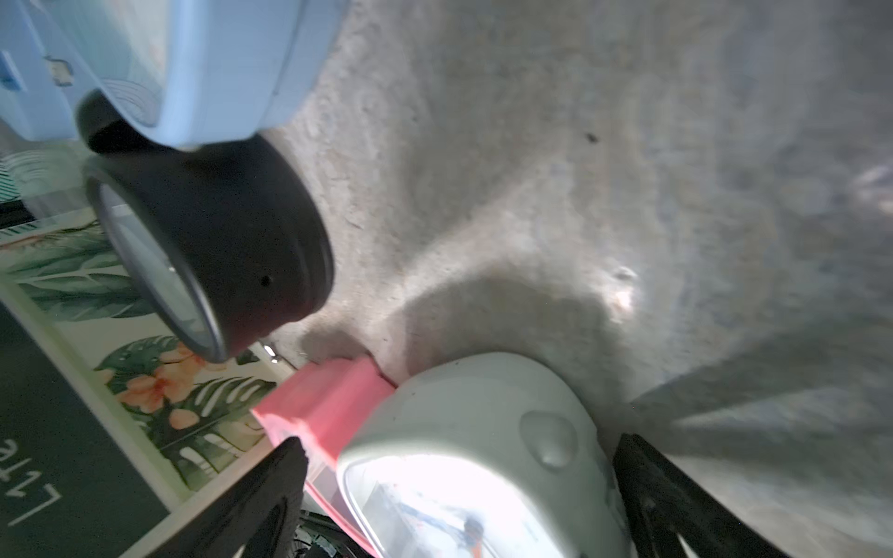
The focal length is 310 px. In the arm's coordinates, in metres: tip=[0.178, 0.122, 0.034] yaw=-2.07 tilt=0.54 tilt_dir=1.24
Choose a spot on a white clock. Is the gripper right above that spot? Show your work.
White clock: at (483, 435)
Going straight down, the gripper lands at: (456, 454)
Error right in the image ≈ 0.010 m
Error up in the image ≈ 0.022 m
Image right, in the arm's axes = (cos(yaw), sin(yaw)) = (cos(-2.07), sin(-2.07)) = (-0.479, -0.878)
Image up, in the arm's axes = (-sin(yaw), cos(yaw)) = (0.878, -0.479)
Move = error right × image right + error up × image up = 0.010 × (-0.479, -0.878) + 0.022 × (0.878, -0.479) = (0.015, -0.019) m
New position = tip + move = (0.178, 0.122) + (0.015, -0.019) = (0.193, 0.103) m
Length of the move = √(0.015² + (-0.019)²) = 0.024 m
Lined up (within 0.02 m)? 0.024 ≥ 0.02, so no
